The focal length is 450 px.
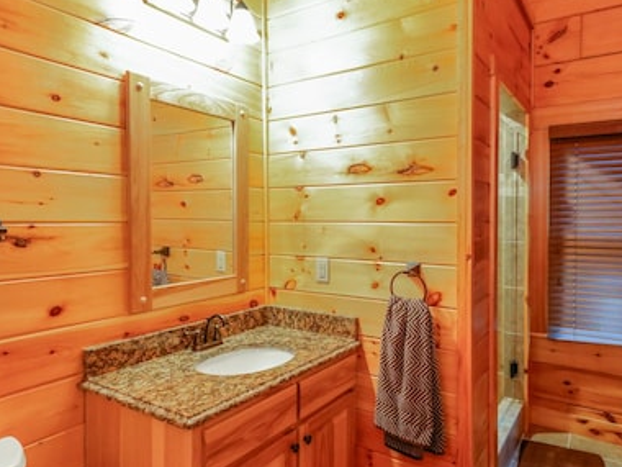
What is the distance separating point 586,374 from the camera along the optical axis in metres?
2.56

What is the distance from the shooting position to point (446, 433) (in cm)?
171

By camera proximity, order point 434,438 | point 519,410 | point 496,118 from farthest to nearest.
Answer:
point 519,410, point 496,118, point 434,438

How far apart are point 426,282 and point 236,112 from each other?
1108 millimetres

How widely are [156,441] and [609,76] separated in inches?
114

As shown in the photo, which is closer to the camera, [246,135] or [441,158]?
[441,158]

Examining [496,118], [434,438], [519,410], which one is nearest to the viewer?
[434,438]

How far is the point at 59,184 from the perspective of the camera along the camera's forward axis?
1.48 meters

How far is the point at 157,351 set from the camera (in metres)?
1.70

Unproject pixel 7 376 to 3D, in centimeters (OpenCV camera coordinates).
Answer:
(-86, 41, 133)

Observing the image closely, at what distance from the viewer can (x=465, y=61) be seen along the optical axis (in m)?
1.70

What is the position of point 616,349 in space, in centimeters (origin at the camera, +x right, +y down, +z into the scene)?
(182, 69, 247)

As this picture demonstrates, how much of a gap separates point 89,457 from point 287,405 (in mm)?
648

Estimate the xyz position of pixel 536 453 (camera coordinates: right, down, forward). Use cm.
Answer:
(133, 129, 243)

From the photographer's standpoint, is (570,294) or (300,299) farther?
(570,294)

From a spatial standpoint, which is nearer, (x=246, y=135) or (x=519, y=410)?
(x=246, y=135)

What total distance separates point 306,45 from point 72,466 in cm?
188

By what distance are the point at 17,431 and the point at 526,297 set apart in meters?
2.61

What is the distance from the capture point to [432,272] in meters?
1.76

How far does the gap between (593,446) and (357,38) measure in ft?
8.58

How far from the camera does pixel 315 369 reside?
65.6 inches

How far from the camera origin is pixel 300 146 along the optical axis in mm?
2127

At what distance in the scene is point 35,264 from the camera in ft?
4.62
